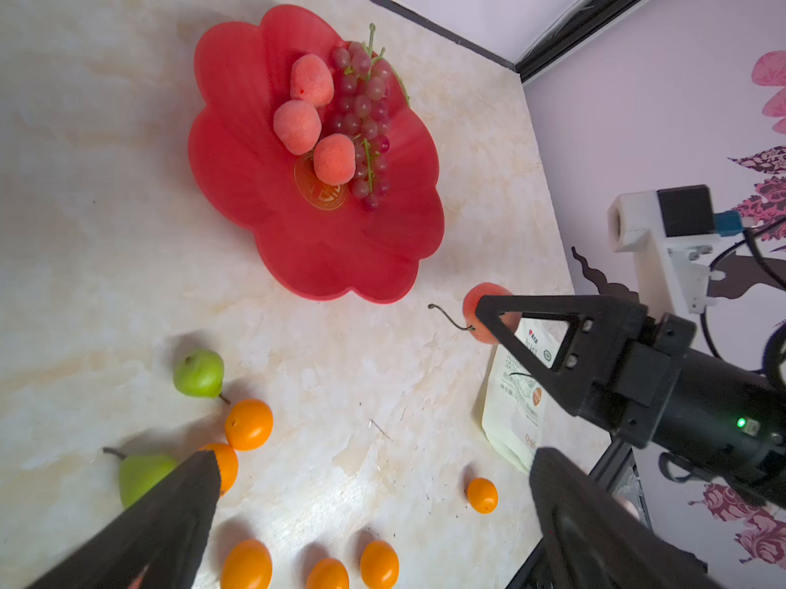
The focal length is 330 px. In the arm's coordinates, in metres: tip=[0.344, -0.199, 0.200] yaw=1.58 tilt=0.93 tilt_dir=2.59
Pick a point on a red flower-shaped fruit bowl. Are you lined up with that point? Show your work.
Red flower-shaped fruit bowl: at (332, 247)
Going straight down, the gripper lands at: (217, 419)
Error right in the image ≈ 0.088 m
Error up in the image ≈ 0.144 m
Image right, in the arm's axes = (cos(yaw), sin(yaw)) = (cos(1.58), sin(1.58)) = (-0.009, 1.000)
Image up, in the arm's axes = (-sin(yaw), cos(yaw)) = (-1.000, -0.009)
Move = error right × image right + error up × image up = 0.088 × (-0.009, 1.000) + 0.144 × (-1.000, -0.009) = (-0.145, 0.087) m
Goal = tip + move = (0.344, -0.199) + (-0.145, 0.087) = (0.199, -0.112) m
Length of the move = √((-0.145)² + 0.087²) = 0.169 m
Lined up (within 0.02 m)? 0.169 ≥ 0.02, so no
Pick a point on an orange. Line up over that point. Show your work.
Orange: at (250, 420)
Going straight down, the gripper lands at: (217, 419)
Error right in the image ≈ 0.017 m
Error up in the image ≈ 0.000 m
Image right, in the arm's axes = (cos(yaw), sin(yaw)) = (cos(1.58), sin(1.58)) = (-0.009, 1.000)
Image up, in the arm's axes = (-sin(yaw), cos(yaw)) = (-1.000, -0.009)
Move = error right × image right + error up × image up = 0.017 × (-0.009, 1.000) + 0.000 × (-1.000, -0.009) = (0.000, 0.017) m
Goal = tip + move = (0.344, -0.199) + (0.000, 0.017) = (0.344, -0.182) m
Length of the move = √(0.000² + 0.017²) = 0.017 m
Lined up already (within 0.02 m)? 0.017 < 0.02, so yes
